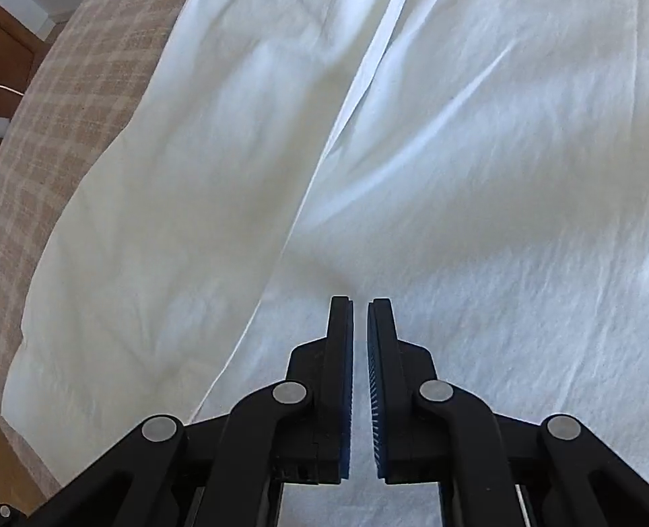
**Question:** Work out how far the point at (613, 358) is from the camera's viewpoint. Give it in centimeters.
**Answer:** 10.4 centimeters

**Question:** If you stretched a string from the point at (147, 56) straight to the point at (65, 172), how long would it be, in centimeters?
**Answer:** 10.1 centimeters

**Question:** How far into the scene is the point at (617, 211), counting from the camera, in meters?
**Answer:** 0.110 meters

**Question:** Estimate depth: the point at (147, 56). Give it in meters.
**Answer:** 0.242 meters

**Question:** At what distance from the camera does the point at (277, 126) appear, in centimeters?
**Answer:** 16.5 centimeters

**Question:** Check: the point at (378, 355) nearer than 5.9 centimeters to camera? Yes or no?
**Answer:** no

